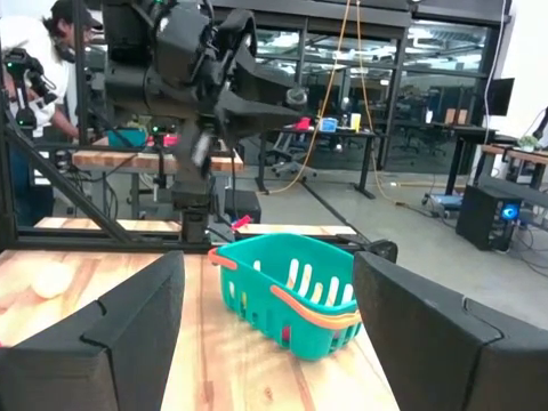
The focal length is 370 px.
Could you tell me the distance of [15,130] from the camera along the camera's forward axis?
61.8 centimetres

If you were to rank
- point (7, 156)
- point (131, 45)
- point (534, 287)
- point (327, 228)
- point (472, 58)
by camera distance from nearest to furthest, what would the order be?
point (131, 45) → point (7, 156) → point (327, 228) → point (534, 287) → point (472, 58)

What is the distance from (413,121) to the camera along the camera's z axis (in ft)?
16.574

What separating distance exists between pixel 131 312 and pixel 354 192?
5.081 m

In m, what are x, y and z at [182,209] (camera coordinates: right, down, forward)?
(-0.185, 0.008, 0.731)

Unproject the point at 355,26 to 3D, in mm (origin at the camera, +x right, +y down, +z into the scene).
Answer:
(1001, -2207, 4627)

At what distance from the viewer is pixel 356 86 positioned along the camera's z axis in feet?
15.910

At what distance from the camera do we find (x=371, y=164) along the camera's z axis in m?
5.331

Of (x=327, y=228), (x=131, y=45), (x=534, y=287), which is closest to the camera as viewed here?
(x=131, y=45)

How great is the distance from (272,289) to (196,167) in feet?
0.658

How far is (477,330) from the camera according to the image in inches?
2.59

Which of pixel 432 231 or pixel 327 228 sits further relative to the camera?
pixel 432 231

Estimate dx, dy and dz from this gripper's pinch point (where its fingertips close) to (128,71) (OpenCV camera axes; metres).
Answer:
(-0.145, -0.149, 0.241)

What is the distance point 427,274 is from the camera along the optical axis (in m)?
2.827

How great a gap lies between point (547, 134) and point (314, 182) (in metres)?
2.608

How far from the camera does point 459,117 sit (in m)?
4.337

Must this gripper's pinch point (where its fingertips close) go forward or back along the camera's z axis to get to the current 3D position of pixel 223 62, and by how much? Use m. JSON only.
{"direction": "forward", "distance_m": 0.241}

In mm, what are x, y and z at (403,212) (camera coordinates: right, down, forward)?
(1469, 84, 4340)

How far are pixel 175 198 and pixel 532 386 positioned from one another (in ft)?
2.292

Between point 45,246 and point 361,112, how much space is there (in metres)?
4.725

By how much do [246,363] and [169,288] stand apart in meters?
0.414

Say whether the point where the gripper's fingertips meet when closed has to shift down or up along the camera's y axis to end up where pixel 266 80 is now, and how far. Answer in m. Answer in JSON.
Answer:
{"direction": "up", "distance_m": 0.140}

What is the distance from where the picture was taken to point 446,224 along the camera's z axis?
406.9cm

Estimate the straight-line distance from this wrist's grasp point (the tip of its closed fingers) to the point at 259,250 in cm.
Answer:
52.2

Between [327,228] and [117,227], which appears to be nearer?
[117,227]

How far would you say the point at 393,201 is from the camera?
4.743m

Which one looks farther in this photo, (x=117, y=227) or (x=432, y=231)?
(x=432, y=231)
